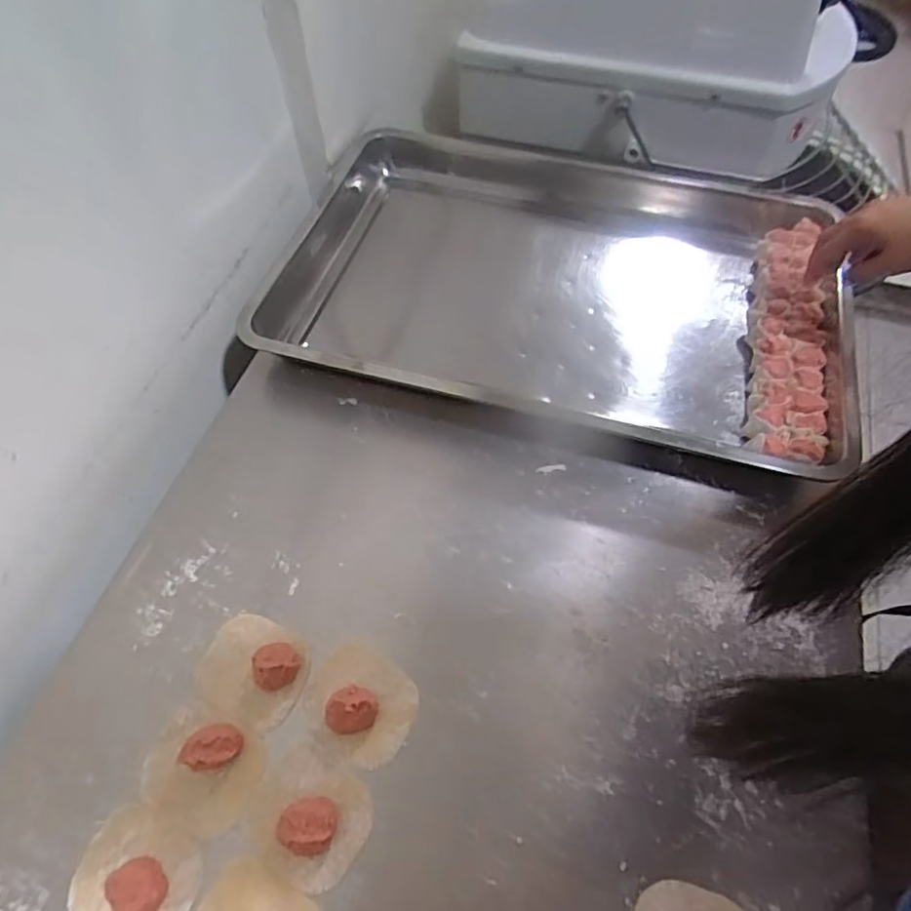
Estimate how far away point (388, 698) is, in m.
0.450
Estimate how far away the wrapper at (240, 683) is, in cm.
47.9
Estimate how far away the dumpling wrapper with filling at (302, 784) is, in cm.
42.6
